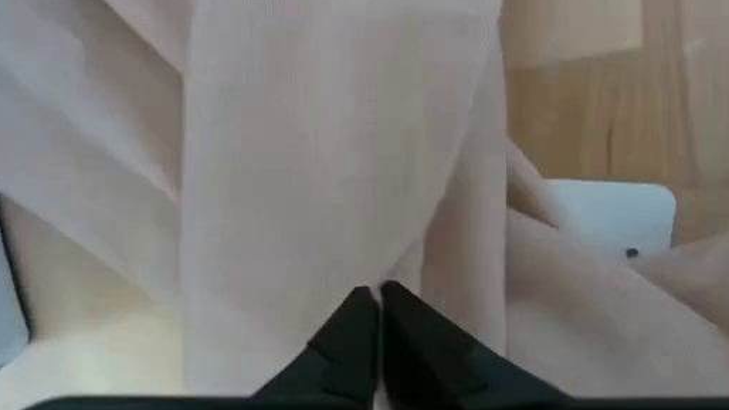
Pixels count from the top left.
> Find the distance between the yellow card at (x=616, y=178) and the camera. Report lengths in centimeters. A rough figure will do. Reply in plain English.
This photo doesn't show any yellow card.
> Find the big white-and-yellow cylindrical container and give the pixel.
This image doesn't seem to have a big white-and-yellow cylindrical container in it.
> Need depth of the towel at (x=346, y=240) from the camera. Report lengths in centimeters. A rough figure will do. Reply in plain English.
From the lens, the towel at (x=346, y=240) is about 13 cm away.
